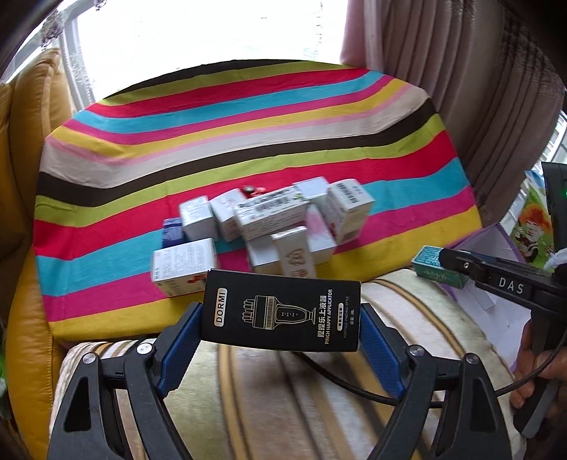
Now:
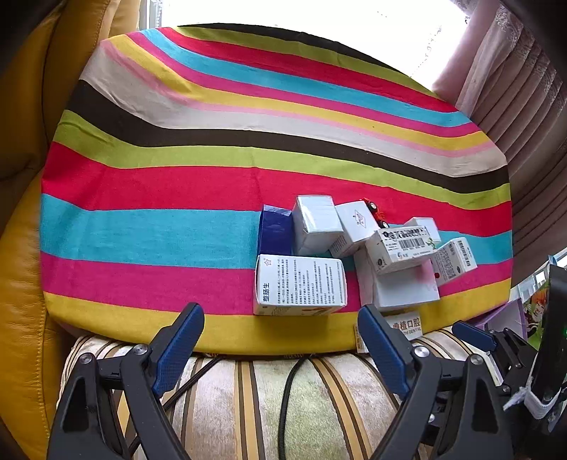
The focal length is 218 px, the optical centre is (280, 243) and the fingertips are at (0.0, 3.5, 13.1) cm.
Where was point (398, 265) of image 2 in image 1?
[264, 227]
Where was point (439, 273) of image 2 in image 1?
[334, 222]
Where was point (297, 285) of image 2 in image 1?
[176, 263]
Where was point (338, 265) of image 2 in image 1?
[208, 242]
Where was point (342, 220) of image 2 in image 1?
[213, 209]
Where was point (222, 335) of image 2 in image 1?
[150, 317]
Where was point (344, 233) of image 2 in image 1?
[215, 217]
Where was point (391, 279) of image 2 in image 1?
[264, 240]
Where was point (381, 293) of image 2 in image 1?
[254, 254]
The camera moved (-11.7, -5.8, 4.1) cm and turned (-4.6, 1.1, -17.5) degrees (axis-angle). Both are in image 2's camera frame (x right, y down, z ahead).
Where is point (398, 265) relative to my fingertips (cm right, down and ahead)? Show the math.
Same point in image 1: (264, 227)
Lens distortion: too large to triangulate
Depth by eye ≈ 16.9 cm
Right of the camera ≈ 10.3 cm
Down from the camera ≈ 2.0 cm
Offset = (right, down, depth) − fingertips = (10.3, 2.0, 16.9) − (0.0, 3.5, 13.1) = (10.3, -1.5, 3.8) cm
If I closed now, would that point be between the fingertips? no
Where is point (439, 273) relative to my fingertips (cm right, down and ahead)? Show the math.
Same point in image 1: (334, 222)
Lens distortion: too large to triangulate
Depth by eye ≈ 19.6 cm
Right of the camera ≈ 18.0 cm
Down from the camera ≈ 3.4 cm
Offset = (right, down, depth) − fingertips = (18.0, 3.4, 19.6) − (0.0, 3.5, 13.1) = (18.0, -0.1, 6.5) cm
If I closed now, would that point be between the fingertips? no
